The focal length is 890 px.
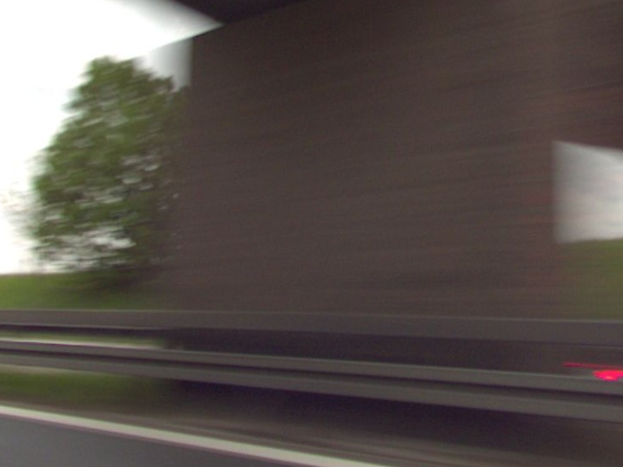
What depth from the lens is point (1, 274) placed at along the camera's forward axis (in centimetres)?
5595

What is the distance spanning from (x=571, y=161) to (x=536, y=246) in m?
0.75

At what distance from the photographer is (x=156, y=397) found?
423 inches

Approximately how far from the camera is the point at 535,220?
7507mm

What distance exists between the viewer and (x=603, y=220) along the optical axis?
7.73 metres

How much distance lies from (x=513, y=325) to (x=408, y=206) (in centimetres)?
174

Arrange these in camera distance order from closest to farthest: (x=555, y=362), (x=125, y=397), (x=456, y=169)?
(x=555, y=362), (x=456, y=169), (x=125, y=397)

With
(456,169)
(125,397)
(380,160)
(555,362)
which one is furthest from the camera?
(125,397)

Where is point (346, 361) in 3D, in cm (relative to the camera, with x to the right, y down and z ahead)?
(32, 111, 791)

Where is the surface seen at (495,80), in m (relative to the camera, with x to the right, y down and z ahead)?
(1.63, -1.31, 7.94)

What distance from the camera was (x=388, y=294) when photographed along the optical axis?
27.7ft

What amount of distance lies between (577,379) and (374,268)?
105 inches

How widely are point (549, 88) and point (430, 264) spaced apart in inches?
73.3

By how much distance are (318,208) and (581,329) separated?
331 cm

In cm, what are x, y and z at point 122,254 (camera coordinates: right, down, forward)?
(-822, 93, 3888)

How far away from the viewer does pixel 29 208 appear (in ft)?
156

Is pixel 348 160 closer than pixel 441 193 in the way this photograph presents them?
No

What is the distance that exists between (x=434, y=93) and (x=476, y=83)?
0.42m

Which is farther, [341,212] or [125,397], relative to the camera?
[125,397]

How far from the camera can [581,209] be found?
7465 mm

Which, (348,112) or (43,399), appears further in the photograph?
(43,399)

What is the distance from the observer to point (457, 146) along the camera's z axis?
8.12 metres

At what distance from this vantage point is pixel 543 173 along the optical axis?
7.52m
